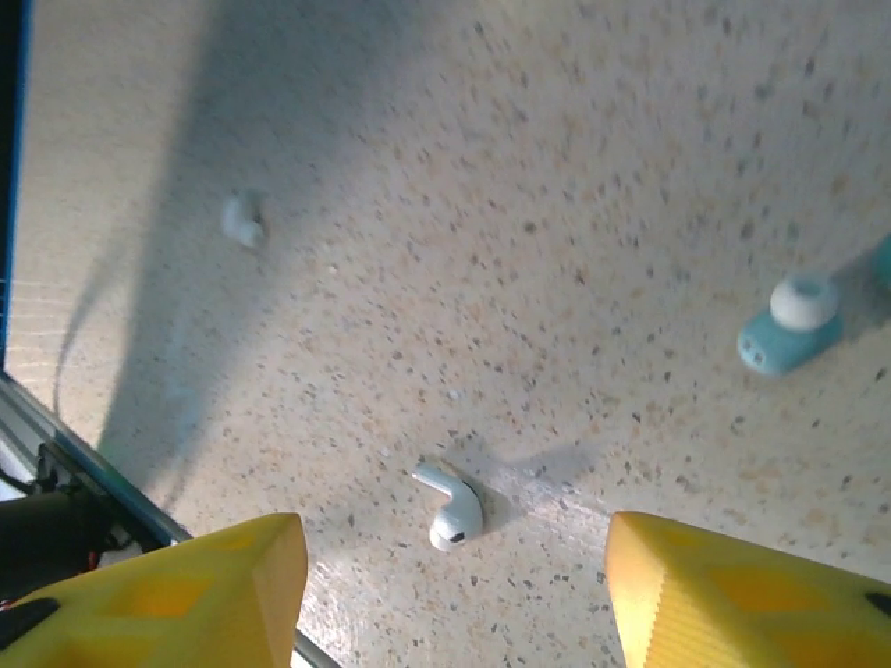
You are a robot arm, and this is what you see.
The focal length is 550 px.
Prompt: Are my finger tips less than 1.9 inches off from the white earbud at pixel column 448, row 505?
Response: no

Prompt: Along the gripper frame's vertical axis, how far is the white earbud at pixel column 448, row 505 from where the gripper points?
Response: 2.2 inches down

